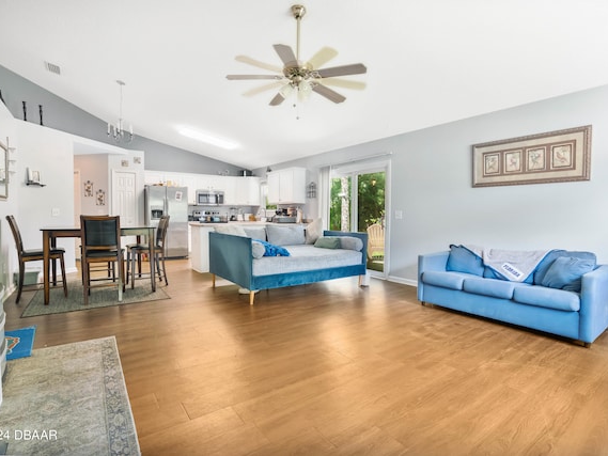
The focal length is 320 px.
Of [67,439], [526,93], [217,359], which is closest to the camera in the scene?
[67,439]

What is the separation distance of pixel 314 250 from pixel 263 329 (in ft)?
6.39

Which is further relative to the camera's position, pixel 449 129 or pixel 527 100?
pixel 449 129

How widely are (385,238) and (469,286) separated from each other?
210cm

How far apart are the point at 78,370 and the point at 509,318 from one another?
3.62 meters

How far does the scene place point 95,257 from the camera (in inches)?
151

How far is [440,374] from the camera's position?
2161mm

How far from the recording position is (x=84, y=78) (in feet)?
17.0

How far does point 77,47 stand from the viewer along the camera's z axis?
13.5 ft

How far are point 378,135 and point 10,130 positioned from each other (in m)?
5.60

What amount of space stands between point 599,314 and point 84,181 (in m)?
9.49

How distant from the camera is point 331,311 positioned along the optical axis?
360 cm

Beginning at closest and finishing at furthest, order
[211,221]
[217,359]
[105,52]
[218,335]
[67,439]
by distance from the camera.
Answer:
1. [67,439]
2. [217,359]
3. [218,335]
4. [105,52]
5. [211,221]

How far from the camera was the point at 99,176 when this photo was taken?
7687 millimetres

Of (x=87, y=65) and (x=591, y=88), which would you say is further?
(x=87, y=65)

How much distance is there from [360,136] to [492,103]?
2.13m

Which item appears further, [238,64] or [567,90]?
[238,64]

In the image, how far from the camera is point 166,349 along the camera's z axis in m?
2.58

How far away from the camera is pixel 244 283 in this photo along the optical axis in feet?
12.9

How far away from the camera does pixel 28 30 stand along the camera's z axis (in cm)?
396

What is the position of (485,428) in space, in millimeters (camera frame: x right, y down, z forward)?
(931, 1028, 1607)

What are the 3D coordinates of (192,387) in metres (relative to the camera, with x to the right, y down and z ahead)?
(-0.69, 1.00, 2.02)

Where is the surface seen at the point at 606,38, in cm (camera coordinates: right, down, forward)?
(246, -154, 253)
